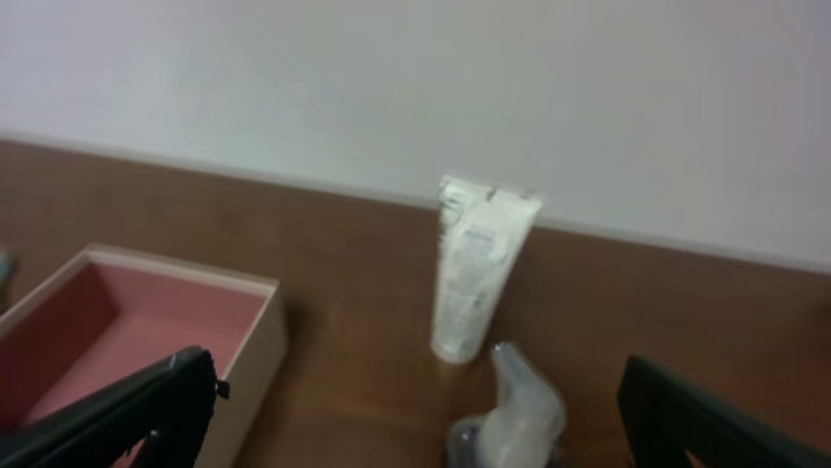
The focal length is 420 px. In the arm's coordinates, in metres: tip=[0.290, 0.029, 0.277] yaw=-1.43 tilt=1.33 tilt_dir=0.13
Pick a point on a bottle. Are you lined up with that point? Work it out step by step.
Bottle: pixel (503, 440)
Spot straight below the gripper: below the picture
Offset right in the picture: about 0.056 m
Offset up in the picture: about 0.061 m
Picture right, in the arm's axes = (cos(yaw), sin(yaw)) = (cos(-1.43), sin(-1.43)) = (0.140, -0.990)
Picture up, in the arm's axes = (-sin(yaw), cos(yaw)) = (0.990, 0.140)
Move = offset right * picture right + offset up * picture up = 0.056 * (0.140, -0.990) + 0.061 * (0.990, 0.140) = (0.068, -0.047) m
Goal = tip + move = (0.290, 0.029) + (0.068, -0.047) = (0.358, -0.018) m
Distance to move = sqrt(0.068^2 + (-0.047)^2) = 0.083 m
Lined up (within 0.02 m)? 0.083 >= 0.02, so no
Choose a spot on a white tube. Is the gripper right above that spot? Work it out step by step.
White tube: pixel (488, 212)
Spot straight below the gripper: below the picture
Offset right in the picture: about 0.059 m
Offset up in the picture: about 0.204 m
Picture right, in the arm's axes = (cos(yaw), sin(yaw)) = (cos(-1.43), sin(-1.43)) = (0.140, -0.990)
Picture up, in the arm's axes = (-sin(yaw), cos(yaw)) = (0.990, 0.140)
Move = offset right * picture right + offset up * picture up = 0.059 * (0.140, -0.990) + 0.204 * (0.990, 0.140) = (0.210, -0.030) m
Goal = tip + move = (0.290, 0.029) + (0.210, -0.030) = (0.500, -0.001) m
Distance to move = sqrt(0.210^2 + (-0.030)^2) = 0.212 m
Lined up (within 0.02 m)? 0.212 >= 0.02, so no
